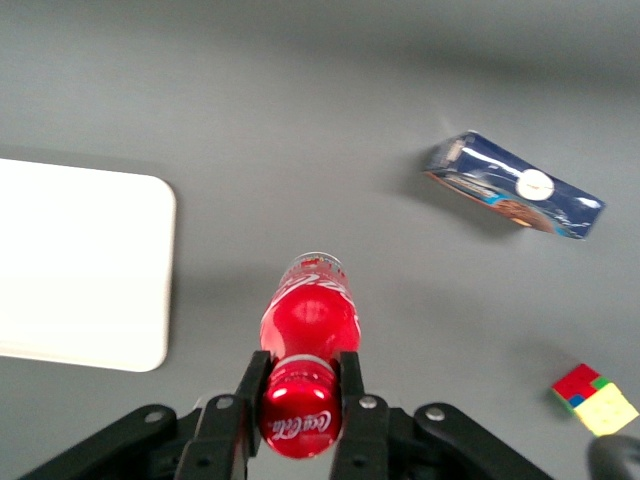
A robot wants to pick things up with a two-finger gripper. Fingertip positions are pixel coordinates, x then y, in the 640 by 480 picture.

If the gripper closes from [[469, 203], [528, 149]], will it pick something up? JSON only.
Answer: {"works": true}

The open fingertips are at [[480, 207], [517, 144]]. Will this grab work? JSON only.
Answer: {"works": true}

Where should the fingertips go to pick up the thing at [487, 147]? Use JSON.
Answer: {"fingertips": [[515, 227], [519, 141]]}

